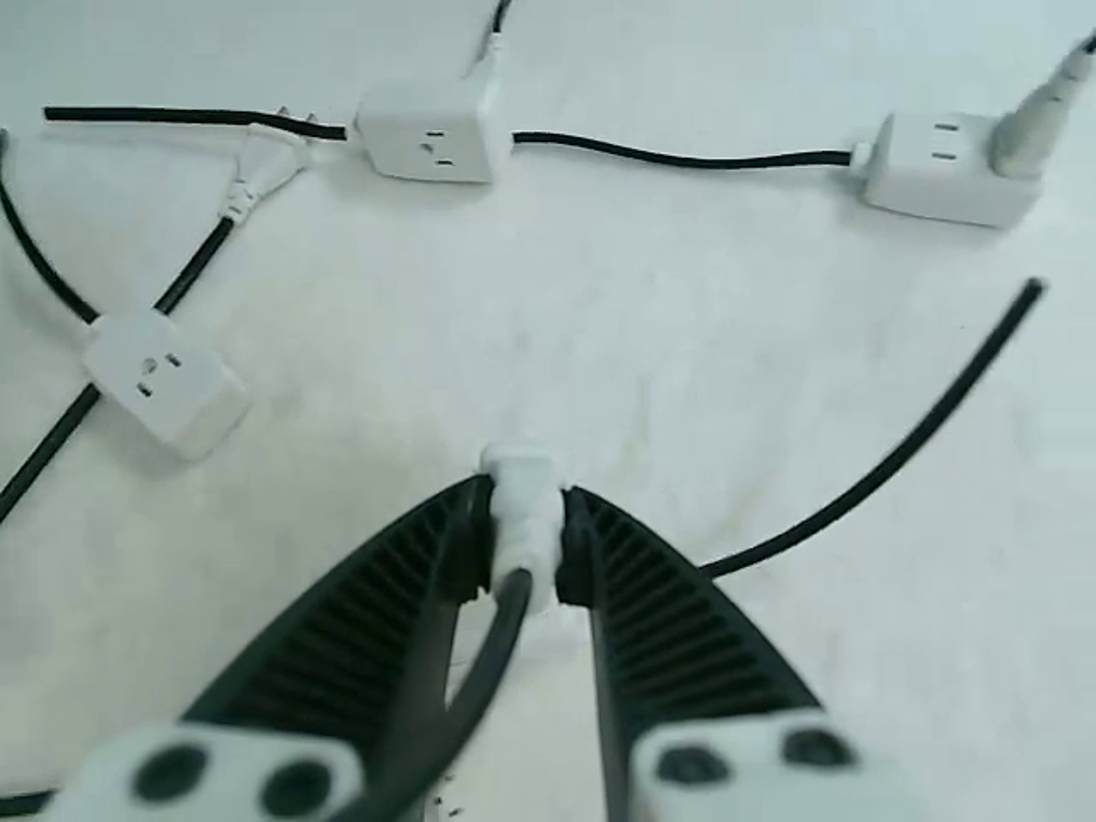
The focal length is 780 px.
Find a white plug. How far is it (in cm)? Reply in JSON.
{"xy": [165, 377], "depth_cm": 23.8}
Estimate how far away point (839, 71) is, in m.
0.28
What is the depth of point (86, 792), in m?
0.07
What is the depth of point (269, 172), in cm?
29.2
